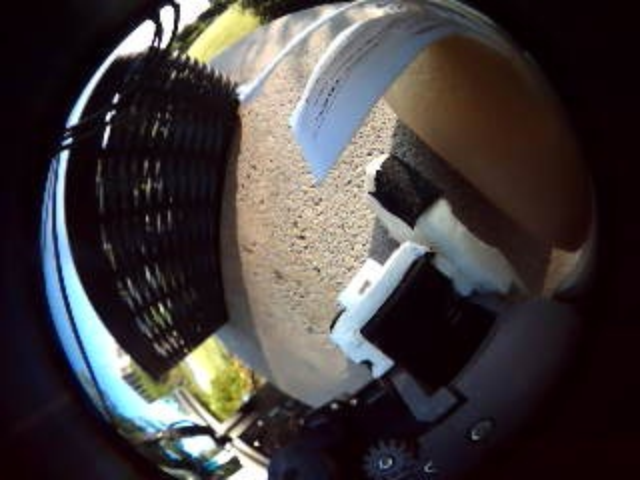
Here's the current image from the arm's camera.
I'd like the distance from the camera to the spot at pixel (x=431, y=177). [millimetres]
60 mm

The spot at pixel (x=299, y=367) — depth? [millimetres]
139 mm

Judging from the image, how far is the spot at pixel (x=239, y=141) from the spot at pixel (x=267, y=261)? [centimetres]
10.6 cm

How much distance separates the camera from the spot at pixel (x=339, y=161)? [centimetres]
7.9 cm

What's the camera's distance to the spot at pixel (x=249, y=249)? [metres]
0.122 m

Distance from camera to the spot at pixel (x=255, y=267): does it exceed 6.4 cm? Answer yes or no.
Yes

